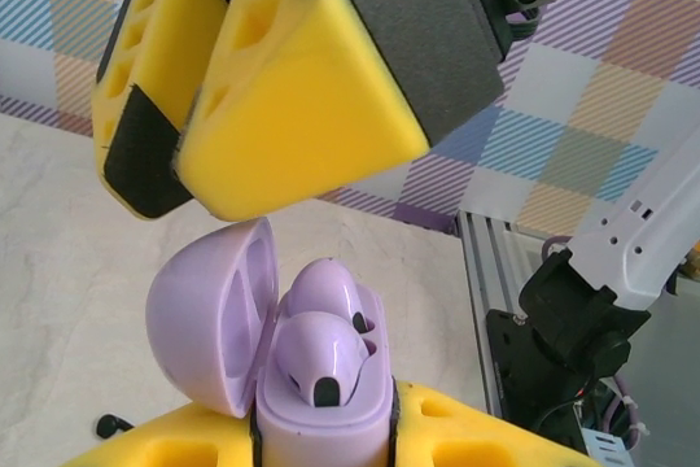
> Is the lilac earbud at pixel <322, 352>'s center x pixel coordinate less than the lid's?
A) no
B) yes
A
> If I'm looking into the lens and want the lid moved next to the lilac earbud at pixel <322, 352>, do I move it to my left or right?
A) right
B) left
B
